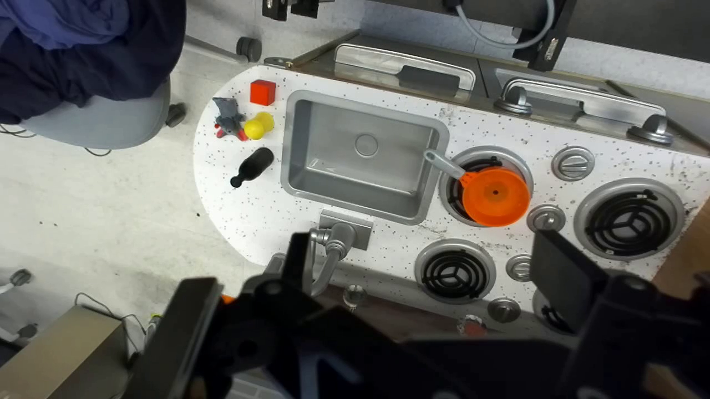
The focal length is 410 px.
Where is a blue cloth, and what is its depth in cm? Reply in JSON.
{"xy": [90, 56], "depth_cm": 69.7}
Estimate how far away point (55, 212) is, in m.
1.636
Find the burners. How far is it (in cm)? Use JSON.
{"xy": [629, 223], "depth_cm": 57.5}
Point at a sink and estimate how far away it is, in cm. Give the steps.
Pixel: (355, 156)
Edge pixels: (284, 141), (438, 175)
Apparent size = sqrt((438 - 284)^2 + (175 - 141)^2) = 158 px
Real size: about 25.1 cm
Distance from the camera = focal length * real size / apparent size = 410 * 25.1 / 158 = 65.1 cm
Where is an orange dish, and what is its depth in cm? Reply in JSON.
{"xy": [491, 193], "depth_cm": 59.3}
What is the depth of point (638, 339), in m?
0.087
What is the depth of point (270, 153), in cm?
66.3
